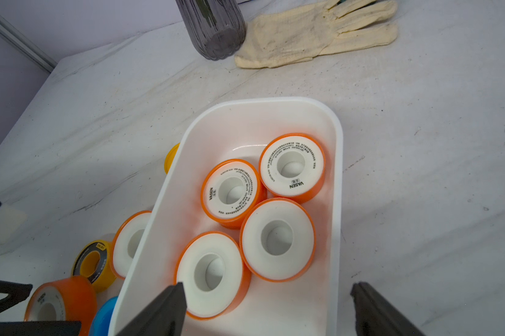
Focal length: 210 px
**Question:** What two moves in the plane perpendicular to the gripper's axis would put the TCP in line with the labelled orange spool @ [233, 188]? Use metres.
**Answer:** It's 0.039 metres to the left and 0.029 metres down in the gripper's frame.

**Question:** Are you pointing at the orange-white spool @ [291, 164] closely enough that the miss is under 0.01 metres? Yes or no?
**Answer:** no

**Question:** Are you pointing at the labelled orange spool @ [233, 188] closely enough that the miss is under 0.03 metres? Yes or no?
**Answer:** no

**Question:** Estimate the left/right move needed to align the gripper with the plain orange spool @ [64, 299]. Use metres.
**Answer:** From here, 0.203 metres to the left.

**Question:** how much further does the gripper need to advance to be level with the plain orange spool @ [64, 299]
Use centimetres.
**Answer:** 6.9 centimetres forward.

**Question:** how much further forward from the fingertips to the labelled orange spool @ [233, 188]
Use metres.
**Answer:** 0.148 metres ahead.

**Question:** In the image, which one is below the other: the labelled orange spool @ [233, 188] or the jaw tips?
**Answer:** In the image, the jaw tips are below the labelled orange spool @ [233, 188].

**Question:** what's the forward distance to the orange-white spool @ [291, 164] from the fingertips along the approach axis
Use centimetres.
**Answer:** Close to 15.4 centimetres.

